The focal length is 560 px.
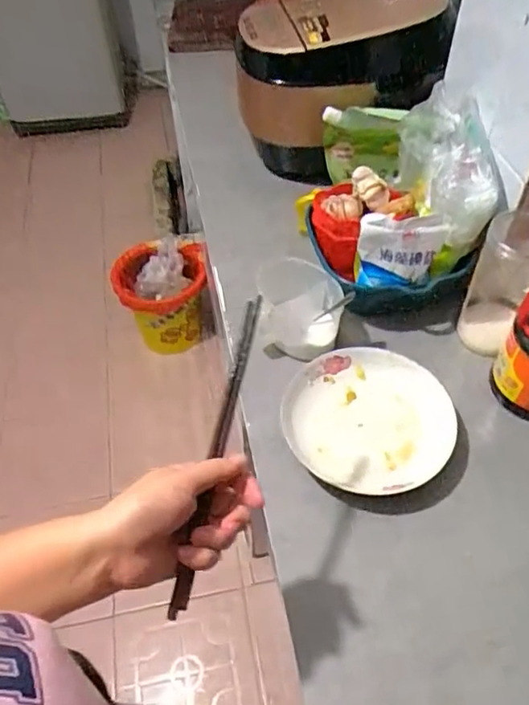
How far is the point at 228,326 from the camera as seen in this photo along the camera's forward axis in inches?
30.59

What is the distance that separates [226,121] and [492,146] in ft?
2.282

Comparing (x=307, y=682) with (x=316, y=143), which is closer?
(x=307, y=682)

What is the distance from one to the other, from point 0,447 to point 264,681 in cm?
111.9

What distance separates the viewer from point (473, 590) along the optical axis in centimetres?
54.3

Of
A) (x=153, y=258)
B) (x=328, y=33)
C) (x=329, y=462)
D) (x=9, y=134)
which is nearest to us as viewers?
(x=329, y=462)

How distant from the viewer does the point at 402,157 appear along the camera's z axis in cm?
73.5

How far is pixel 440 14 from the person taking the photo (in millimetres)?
780

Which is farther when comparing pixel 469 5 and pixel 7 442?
pixel 7 442

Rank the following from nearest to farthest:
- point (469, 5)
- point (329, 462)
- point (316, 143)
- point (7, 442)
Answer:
point (329, 462) → point (469, 5) → point (316, 143) → point (7, 442)

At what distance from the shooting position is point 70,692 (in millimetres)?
260

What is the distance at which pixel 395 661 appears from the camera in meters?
0.507

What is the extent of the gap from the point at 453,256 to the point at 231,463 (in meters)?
0.437

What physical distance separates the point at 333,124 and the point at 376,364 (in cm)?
37.2

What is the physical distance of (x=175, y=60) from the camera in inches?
52.08

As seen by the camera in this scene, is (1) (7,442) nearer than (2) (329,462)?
No

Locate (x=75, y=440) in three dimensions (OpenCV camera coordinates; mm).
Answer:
(-633, 294, 1866)

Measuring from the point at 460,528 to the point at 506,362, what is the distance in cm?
18.9

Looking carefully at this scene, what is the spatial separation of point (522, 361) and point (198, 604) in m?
0.955

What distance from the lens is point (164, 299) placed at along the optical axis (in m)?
1.475

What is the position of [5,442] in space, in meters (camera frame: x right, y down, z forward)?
(-0.832, 0.288, 1.790)

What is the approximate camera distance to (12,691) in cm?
23.4

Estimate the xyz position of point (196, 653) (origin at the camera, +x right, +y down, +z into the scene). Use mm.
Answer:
(-145, 642, 1190)
